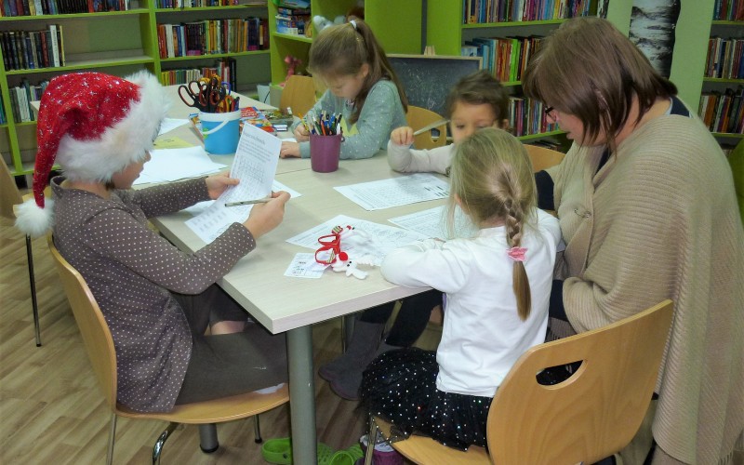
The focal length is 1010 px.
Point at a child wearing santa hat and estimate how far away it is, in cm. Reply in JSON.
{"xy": [141, 259], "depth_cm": 191.4}
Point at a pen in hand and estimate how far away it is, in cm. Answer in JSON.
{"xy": [247, 202], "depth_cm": 221.4}
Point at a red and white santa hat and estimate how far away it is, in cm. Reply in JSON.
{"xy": [90, 133], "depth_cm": 192.8}
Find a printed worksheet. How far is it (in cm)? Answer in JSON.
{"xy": [359, 237], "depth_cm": 208.5}
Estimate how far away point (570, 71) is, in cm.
191.2
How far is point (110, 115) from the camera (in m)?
1.945
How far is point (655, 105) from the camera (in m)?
1.968
